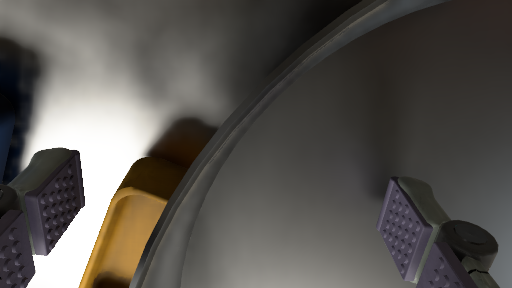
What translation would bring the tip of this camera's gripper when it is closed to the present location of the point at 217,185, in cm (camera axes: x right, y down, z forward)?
(-0.7, -0.1, 0.3)

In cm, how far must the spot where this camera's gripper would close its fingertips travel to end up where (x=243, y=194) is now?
0.6

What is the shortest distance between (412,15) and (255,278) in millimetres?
112

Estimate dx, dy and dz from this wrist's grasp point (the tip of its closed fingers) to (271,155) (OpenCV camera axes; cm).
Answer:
(1.3, -1.2, 0.2)

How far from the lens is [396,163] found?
0.145 metres

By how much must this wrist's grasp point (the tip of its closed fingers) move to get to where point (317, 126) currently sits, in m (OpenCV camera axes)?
(0.029, -0.022, 0.000)

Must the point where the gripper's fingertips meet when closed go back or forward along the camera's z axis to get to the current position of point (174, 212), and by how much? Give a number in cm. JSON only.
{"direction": "back", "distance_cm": 4.4}

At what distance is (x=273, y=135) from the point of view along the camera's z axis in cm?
13.9

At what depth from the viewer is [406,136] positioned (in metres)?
0.143

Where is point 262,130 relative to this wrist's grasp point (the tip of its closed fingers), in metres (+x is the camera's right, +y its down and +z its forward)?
(0.009, -0.021, -0.001)

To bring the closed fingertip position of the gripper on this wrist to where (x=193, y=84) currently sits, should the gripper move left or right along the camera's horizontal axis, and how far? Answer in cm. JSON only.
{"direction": "left", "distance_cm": 1.8}

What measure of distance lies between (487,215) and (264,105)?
0.348ft

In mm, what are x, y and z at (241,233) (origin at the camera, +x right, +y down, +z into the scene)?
(-6, 34, 148)

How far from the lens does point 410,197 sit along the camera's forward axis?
12.4 centimetres

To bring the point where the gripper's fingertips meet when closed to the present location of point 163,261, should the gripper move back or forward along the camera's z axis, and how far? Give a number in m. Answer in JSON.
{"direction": "back", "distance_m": 0.024}

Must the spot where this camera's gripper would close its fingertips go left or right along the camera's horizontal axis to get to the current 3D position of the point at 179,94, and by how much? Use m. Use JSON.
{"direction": "left", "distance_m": 0.024}

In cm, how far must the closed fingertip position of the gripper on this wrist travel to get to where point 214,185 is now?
0.9

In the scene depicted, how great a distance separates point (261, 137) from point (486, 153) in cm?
8.6

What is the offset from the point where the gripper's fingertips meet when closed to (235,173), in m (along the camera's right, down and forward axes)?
(0.000, -0.005, 0.002)

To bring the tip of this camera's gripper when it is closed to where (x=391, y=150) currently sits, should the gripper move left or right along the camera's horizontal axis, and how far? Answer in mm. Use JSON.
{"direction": "right", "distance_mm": 57}
